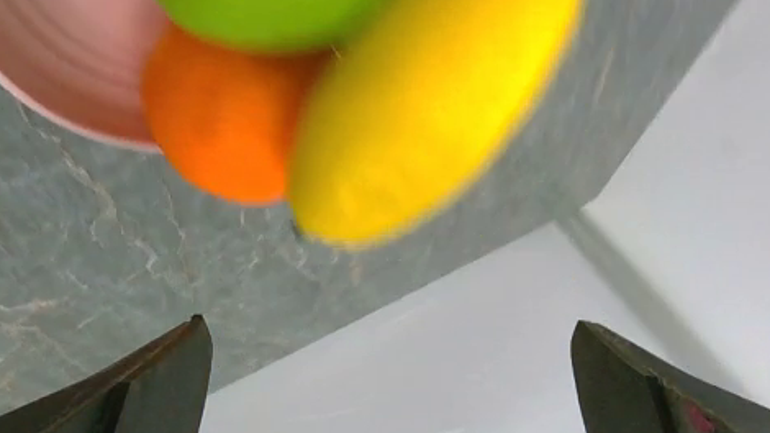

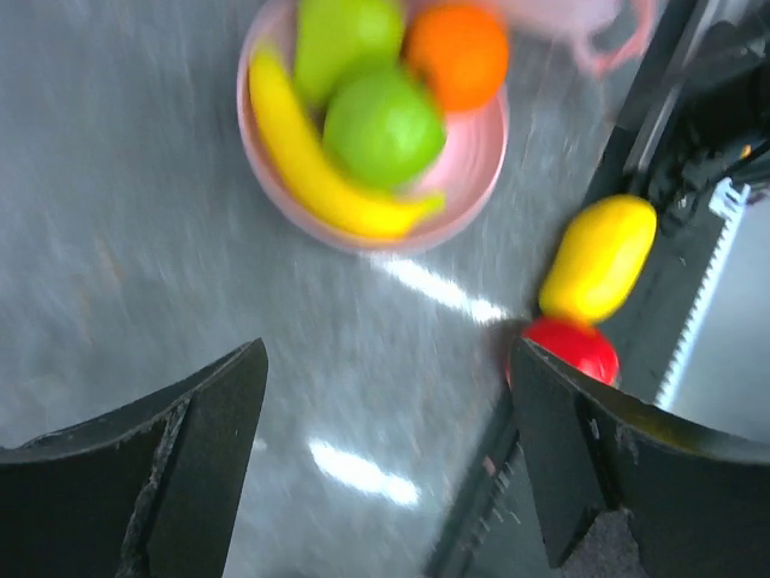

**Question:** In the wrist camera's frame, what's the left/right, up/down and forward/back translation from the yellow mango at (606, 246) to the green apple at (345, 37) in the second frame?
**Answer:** left 19.5 cm, up 12.6 cm and back 6.9 cm

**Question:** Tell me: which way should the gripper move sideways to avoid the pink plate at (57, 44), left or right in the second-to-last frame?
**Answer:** right

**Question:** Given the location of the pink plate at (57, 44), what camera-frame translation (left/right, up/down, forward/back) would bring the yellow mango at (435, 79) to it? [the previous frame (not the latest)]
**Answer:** left 12.5 cm, up 2.2 cm and forward 4.0 cm

